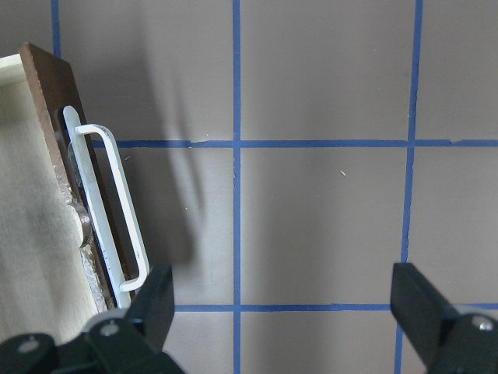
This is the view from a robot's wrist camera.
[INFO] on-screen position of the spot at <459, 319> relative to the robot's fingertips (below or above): Below
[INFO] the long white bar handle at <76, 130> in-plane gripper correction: Left: 7.3 inches / up: 2.0 inches
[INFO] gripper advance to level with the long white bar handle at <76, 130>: 7.7 inches
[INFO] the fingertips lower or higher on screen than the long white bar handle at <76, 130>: Lower
